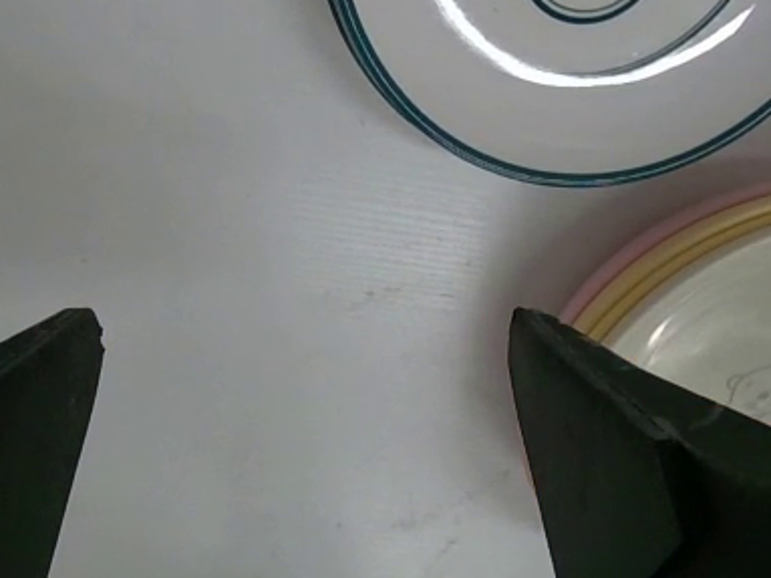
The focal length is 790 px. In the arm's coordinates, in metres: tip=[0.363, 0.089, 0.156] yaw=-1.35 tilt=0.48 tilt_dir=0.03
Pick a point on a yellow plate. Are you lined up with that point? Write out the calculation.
Yellow plate: at (729, 226)
Where the gripper would land: (275, 123)
Offset right in the picture ≈ 0.158 m
Offset up in the picture ≈ -0.035 m
Picture right, in the arm's axes = (cos(yaw), sin(yaw)) = (cos(-1.35), sin(-1.35)) = (0.219, -0.976)
Picture up, in the arm's axes = (-sin(yaw), cos(yaw)) = (0.976, 0.219)
Move = offset right * picture right + offset up * picture up = 0.158 * (0.219, -0.976) + (-0.035) * (0.976, 0.219) = (0.000, -0.162) m
Goal = tip + move = (0.363, 0.089) + (0.000, -0.162) = (0.363, -0.073) m
Length of the move = sqrt(0.000^2 + (-0.162)^2) = 0.162 m
Lined up (within 0.02 m)? 0.162 >= 0.02, so no
